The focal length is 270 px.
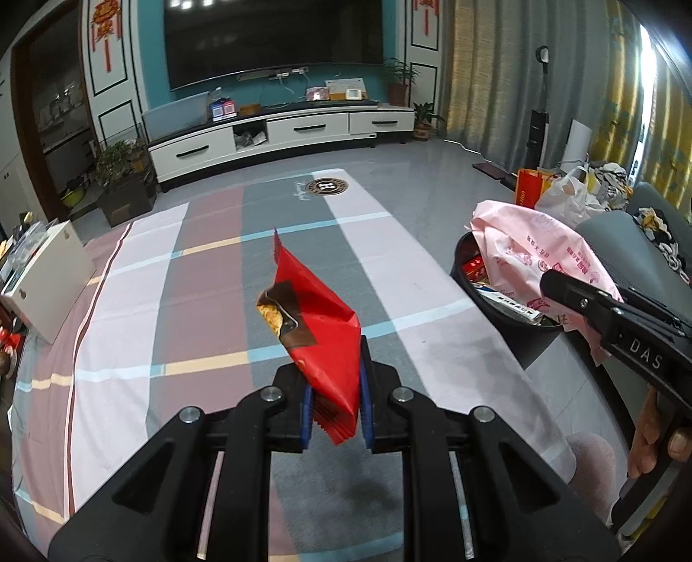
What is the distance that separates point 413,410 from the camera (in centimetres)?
6.6

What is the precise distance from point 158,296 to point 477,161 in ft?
7.774

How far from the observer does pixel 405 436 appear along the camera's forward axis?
61 millimetres

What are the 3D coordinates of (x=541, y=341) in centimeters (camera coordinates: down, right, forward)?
(8.1, 26.3, 25.7)

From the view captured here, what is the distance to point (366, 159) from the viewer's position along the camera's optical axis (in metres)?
1.745

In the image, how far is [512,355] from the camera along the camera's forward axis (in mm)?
239

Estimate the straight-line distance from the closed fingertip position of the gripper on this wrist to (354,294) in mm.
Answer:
182

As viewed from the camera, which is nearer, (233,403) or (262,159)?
(233,403)

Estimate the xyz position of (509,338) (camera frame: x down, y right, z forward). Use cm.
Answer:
(7.3, 21.2, 26.7)

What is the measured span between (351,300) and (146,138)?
80.42 inches

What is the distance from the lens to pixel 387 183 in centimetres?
146.6

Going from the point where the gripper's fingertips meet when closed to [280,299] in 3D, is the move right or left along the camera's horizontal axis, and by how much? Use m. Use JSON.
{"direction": "left", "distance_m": 0.021}

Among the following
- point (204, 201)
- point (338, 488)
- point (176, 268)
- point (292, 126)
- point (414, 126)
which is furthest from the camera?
point (414, 126)

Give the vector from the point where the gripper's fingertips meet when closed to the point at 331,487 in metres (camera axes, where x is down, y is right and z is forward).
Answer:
(0.132, -0.002, 0.033)

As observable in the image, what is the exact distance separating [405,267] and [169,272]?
13.44 inches

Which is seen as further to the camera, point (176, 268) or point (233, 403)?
point (176, 268)

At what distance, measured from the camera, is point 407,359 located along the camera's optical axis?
0.248 metres

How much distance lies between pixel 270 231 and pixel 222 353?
21.4cm

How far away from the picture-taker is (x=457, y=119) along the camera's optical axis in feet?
6.728

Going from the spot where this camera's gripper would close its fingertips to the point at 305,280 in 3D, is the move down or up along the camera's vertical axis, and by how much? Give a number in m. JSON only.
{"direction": "up", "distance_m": 0.034}

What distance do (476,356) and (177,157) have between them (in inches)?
75.28

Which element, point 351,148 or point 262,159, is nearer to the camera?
point 262,159

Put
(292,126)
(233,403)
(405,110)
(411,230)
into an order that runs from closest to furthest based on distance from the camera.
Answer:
(233,403) < (411,230) < (292,126) < (405,110)

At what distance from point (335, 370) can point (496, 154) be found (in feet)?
8.172

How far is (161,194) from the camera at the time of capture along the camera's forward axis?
5.075ft

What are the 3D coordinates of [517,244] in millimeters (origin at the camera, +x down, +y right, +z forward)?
(-21, 116, 139)

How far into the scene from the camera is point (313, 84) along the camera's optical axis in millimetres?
1677
